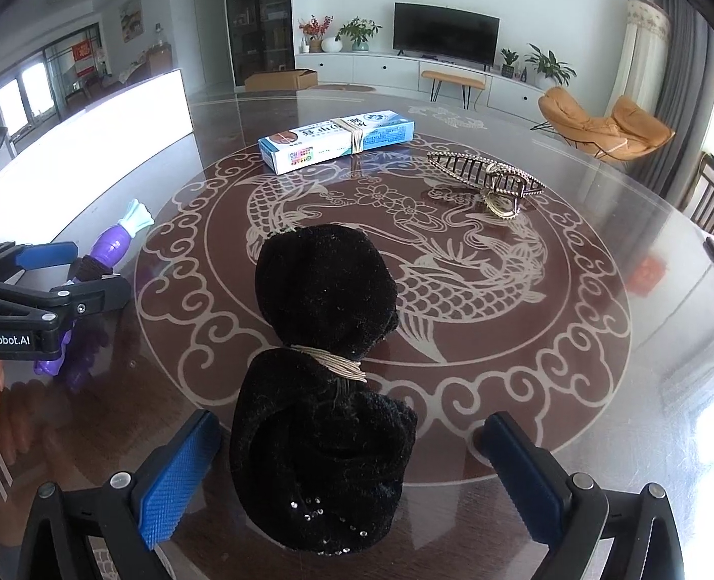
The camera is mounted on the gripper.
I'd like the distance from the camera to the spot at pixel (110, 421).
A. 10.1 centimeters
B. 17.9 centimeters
A

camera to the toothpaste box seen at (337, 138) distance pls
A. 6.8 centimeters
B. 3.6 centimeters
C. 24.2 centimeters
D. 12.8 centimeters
C

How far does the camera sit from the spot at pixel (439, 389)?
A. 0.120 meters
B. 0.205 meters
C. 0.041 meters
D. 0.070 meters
A

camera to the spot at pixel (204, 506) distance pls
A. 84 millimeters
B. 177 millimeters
A

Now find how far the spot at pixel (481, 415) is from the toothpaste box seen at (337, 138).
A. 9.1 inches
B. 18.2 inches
A

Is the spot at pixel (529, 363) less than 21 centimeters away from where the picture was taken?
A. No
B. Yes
B

